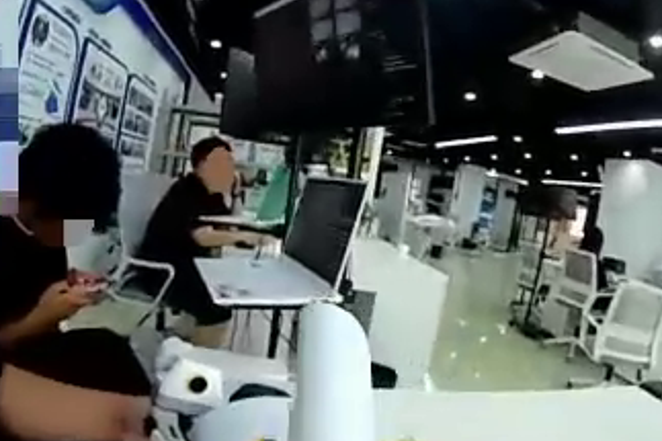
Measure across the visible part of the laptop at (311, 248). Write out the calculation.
True size: about 32.6 cm
Edge pixels: (229, 307), (362, 212)
Size in pixels = sqrt((362 - 229)^2 + (307 - 212)^2) = 163 px
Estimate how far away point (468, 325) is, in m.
4.249
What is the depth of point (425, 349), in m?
2.309
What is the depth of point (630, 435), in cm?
67.6
